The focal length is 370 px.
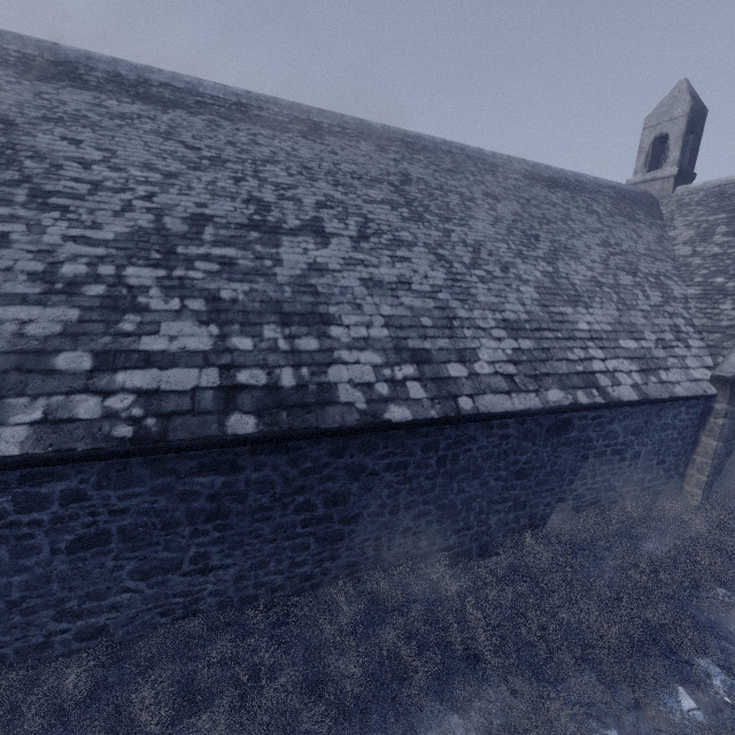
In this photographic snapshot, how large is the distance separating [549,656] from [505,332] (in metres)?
4.83

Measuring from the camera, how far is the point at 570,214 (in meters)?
11.0

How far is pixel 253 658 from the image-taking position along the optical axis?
4.12 meters

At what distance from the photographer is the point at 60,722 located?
146 inches

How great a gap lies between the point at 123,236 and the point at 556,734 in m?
8.01

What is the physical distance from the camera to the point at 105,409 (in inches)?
154

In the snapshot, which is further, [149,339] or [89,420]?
[149,339]

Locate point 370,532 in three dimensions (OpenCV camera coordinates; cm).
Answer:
(4, 245, 547)

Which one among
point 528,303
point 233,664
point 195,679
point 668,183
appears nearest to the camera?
point 195,679

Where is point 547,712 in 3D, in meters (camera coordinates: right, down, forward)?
(1.92, 3.70, 3.94)

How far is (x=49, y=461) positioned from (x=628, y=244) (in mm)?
14094

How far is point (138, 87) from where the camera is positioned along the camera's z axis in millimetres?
8008

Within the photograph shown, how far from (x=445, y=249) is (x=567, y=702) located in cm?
728

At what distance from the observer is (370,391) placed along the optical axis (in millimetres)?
5121

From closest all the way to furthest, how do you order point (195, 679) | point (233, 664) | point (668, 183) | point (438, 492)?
1. point (195, 679)
2. point (233, 664)
3. point (438, 492)
4. point (668, 183)

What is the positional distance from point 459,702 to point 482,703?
0.27 metres

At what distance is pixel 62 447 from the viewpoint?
3.58m

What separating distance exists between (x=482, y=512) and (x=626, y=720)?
279cm

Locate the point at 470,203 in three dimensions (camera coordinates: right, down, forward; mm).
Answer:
(2646, -4213, 9461)

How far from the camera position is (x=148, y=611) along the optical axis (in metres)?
4.45

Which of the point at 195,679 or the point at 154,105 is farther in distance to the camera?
the point at 154,105

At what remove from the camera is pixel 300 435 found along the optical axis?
4.49 meters
